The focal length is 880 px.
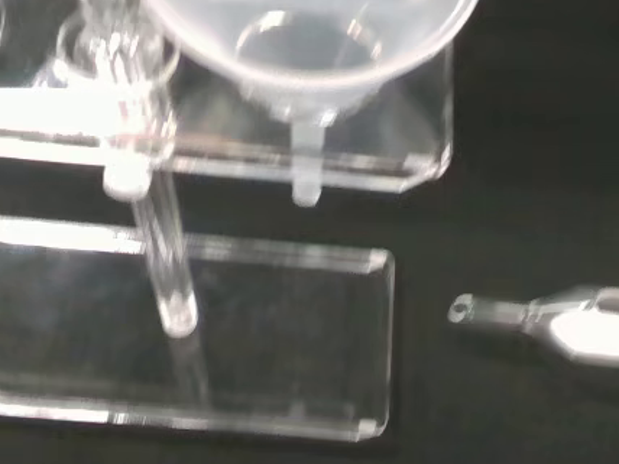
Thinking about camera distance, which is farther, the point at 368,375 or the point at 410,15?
the point at 368,375

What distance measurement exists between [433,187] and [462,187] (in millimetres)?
16

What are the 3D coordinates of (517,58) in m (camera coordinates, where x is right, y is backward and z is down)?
(0.124, -0.525, -0.104)

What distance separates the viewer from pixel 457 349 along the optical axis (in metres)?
0.42

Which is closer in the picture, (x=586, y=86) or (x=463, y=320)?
(x=463, y=320)

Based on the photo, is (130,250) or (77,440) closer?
(77,440)

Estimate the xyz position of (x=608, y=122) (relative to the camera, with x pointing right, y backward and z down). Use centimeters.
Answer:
(17.0, -50.0, -6.3)

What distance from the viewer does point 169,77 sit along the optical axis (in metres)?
0.26

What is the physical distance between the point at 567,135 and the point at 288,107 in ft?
0.97

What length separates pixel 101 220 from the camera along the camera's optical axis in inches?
17.74

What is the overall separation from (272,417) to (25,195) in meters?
0.17

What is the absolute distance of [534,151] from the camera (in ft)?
1.59

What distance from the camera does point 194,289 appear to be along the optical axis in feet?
1.41

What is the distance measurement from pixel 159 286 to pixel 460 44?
257mm

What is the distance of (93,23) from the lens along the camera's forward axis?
0.26 m

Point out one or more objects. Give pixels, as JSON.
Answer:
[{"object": "small clear plastic scoop", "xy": [579, 325]}]

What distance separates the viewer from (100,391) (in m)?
0.40

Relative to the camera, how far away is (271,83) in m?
0.22
